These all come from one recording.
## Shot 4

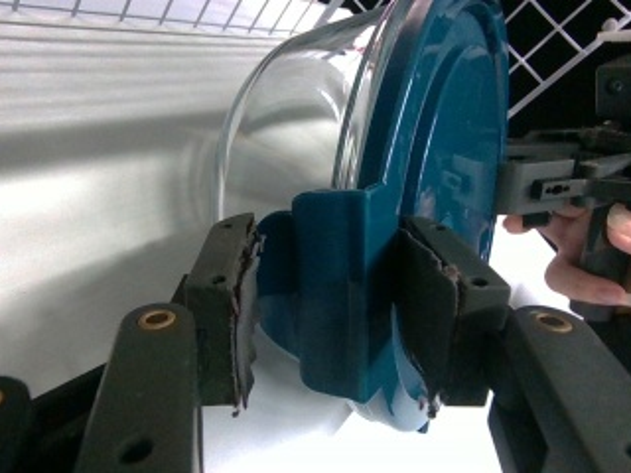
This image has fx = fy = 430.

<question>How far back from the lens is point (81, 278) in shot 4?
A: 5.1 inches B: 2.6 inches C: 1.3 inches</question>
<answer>A: 5.1 inches</answer>
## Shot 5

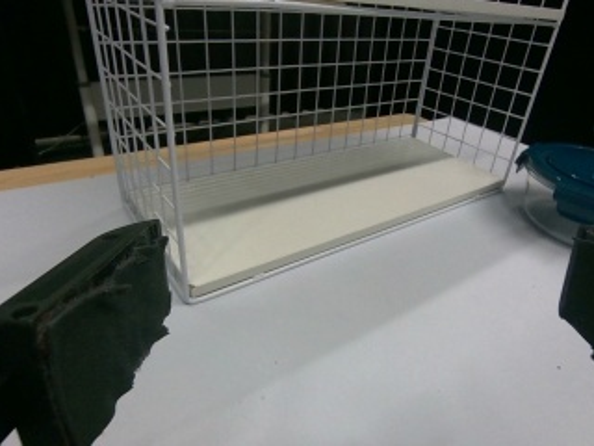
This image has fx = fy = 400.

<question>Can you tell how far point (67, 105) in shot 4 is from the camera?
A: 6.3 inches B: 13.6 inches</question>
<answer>A: 6.3 inches</answer>
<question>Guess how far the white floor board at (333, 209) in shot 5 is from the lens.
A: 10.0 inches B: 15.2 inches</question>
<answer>B: 15.2 inches</answer>
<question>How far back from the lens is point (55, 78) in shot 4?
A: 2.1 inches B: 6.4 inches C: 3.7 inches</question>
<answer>B: 6.4 inches</answer>
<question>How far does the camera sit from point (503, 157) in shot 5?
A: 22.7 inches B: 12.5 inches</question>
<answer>A: 22.7 inches</answer>
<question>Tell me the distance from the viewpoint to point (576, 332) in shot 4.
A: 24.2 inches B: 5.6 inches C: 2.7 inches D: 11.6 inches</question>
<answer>C: 2.7 inches</answer>
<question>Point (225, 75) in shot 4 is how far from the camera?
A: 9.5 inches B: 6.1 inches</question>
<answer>A: 9.5 inches</answer>
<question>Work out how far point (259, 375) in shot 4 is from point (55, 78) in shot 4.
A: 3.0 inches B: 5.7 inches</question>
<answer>B: 5.7 inches</answer>
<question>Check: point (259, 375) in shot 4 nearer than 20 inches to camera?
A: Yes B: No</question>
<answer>A: Yes</answer>
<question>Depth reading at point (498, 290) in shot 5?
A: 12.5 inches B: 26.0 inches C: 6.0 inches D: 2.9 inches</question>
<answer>A: 12.5 inches</answer>
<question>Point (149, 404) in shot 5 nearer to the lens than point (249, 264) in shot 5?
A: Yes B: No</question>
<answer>A: Yes</answer>
